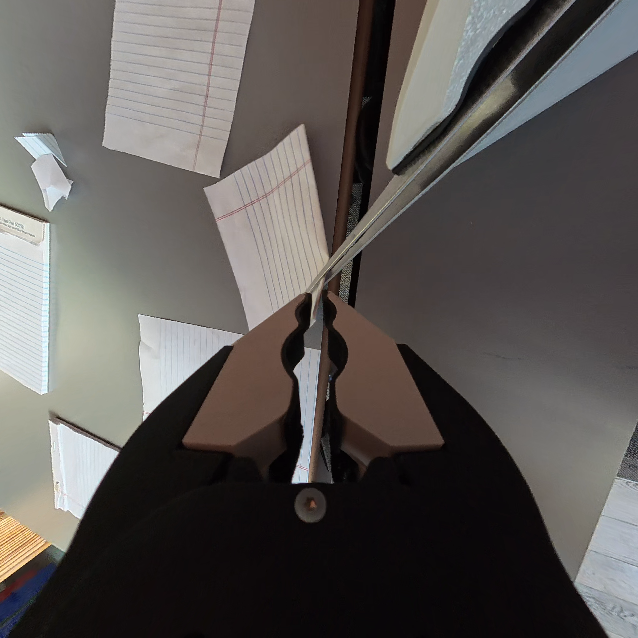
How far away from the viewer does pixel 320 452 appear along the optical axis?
21.3 centimetres

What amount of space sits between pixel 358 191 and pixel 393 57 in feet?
0.233

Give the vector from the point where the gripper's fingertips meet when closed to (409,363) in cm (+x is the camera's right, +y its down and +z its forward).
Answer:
(3.0, 2.9, -6.5)

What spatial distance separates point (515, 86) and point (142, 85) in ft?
0.868

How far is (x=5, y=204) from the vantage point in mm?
294

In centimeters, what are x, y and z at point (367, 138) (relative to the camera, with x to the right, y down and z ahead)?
(3.0, -11.2, 16.6)

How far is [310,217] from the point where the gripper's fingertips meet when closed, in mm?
64

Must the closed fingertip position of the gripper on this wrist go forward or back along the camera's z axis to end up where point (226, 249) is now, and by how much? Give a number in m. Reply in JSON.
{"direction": "forward", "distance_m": 0.057}

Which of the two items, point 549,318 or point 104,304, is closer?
point 549,318

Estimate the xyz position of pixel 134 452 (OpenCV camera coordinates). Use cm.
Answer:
(-4.4, 3.1, 6.3)

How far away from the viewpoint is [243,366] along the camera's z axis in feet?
0.286

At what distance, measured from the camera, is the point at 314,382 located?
0.203 metres

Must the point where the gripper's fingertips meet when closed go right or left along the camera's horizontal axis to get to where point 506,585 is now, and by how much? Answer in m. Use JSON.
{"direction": "right", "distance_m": 0.029}

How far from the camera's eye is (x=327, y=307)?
12.3 cm

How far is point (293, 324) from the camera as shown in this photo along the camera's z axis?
0.352 ft

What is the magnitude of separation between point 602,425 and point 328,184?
0.212 m

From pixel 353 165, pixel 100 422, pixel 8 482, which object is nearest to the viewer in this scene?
pixel 353 165

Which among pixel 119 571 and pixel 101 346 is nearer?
pixel 119 571

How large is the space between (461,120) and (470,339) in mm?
118

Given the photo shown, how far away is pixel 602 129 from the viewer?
0.128m

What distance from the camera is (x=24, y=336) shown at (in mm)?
315

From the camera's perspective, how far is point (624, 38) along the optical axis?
0.073 m

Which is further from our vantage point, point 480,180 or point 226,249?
point 226,249

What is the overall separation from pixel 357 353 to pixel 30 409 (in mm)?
474

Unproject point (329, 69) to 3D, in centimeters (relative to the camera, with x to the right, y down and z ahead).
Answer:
(0.7, -15.3, 16.4)

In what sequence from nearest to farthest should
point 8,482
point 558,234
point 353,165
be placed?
point 558,234, point 353,165, point 8,482

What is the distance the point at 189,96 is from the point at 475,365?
0.275 metres
